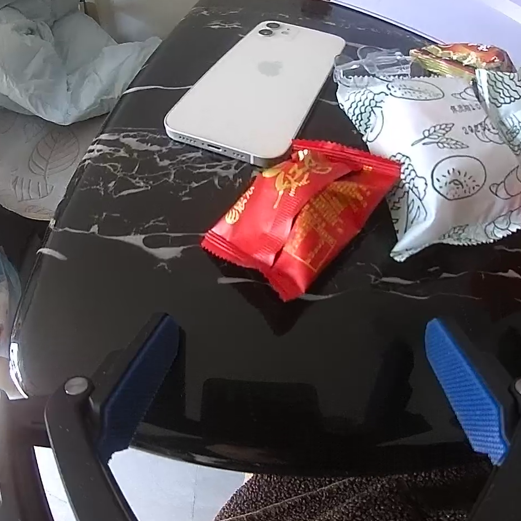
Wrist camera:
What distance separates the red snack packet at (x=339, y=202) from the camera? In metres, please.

0.13 metres

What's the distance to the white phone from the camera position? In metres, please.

0.18 metres

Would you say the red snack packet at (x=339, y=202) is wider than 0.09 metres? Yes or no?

No

